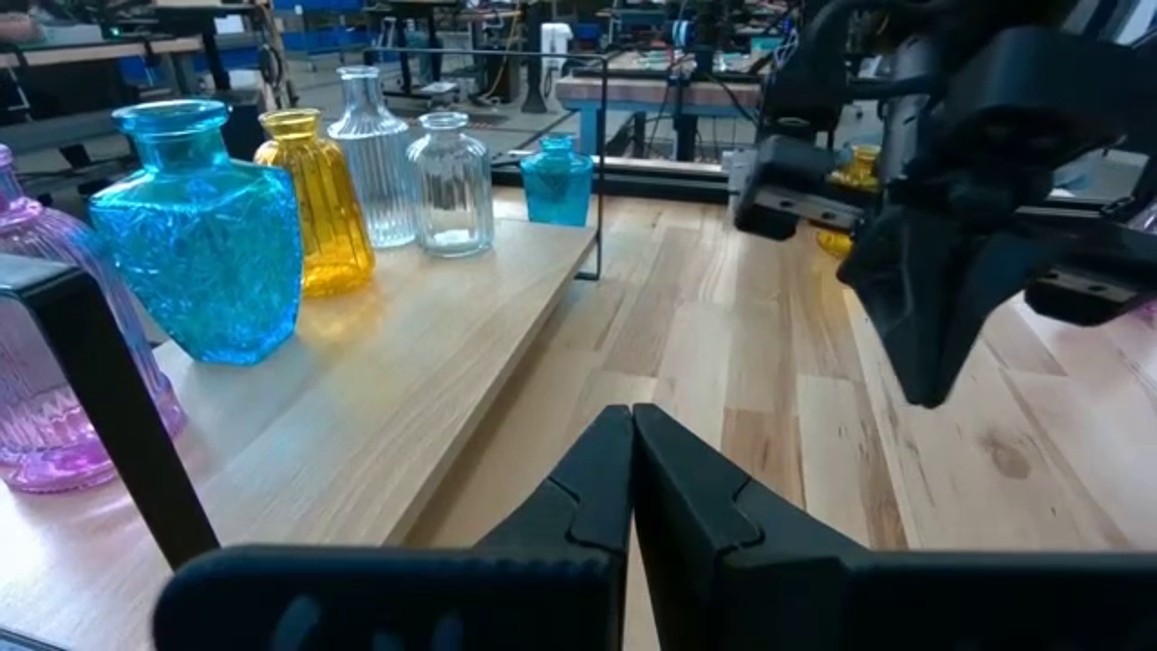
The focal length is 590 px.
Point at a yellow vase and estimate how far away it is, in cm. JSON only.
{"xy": [335, 241], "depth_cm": 37.5}
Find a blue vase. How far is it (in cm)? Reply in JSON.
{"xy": [194, 219], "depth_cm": 25.6}
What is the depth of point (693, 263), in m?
0.54
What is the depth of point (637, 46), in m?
2.23
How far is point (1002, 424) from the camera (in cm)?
34.1
